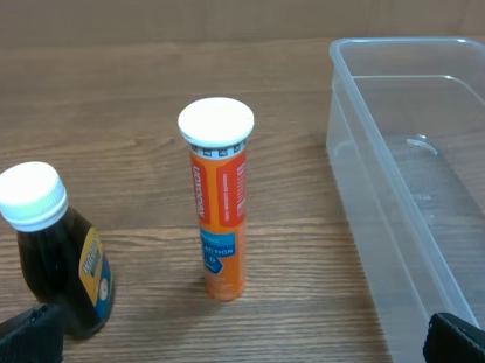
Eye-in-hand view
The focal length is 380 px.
If the camera stays put, does the dark bottle near (x=67, y=271) need to go right or left to end up horizontally centred? Return JSON.
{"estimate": "right"}
From what you can see on screen, is the container near (x=473, y=172) up or down from the dark bottle near (x=67, y=271)? Return JSON.
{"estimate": "up"}
Is the dark bottle near (x=67, y=271) too broad to fit between fingers with a 0.02 meters opening? Return JSON.
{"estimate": true}
which way must the container near (x=473, y=172) travel sideways to end up centred in the photo? Return JSON.
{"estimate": "left"}
The dark bottle near (x=67, y=271) doesn't move, so does the container near (x=473, y=172) have to travel farther from the camera or closer to the camera to get to it? Return JSON.
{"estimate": "closer"}
